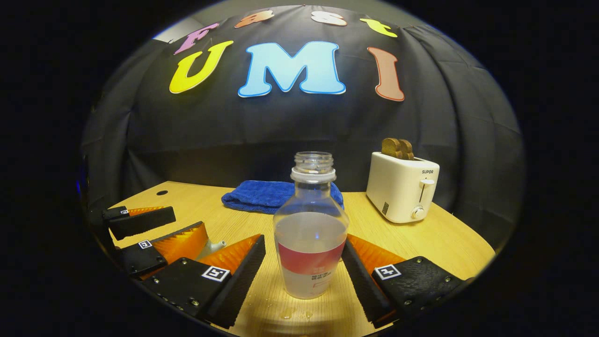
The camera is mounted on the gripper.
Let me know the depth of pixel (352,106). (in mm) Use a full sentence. From the viewpoint of this photo, pixel (352,106) is 414 mm away.
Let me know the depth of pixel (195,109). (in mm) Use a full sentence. From the viewpoint of this photo, pixel (195,109) is 402 mm away.
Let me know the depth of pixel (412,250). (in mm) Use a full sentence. From the viewpoint of this photo, pixel (412,250) is 178 mm away.
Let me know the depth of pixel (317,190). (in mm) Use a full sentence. From the viewpoint of this photo, pixel (317,190) is 89 mm away.
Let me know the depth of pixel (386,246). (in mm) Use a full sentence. From the viewpoint of this photo, pixel (386,246) is 208 mm away.
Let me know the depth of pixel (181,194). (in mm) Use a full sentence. From the viewpoint of this photo, pixel (181,194) is 399 mm away.
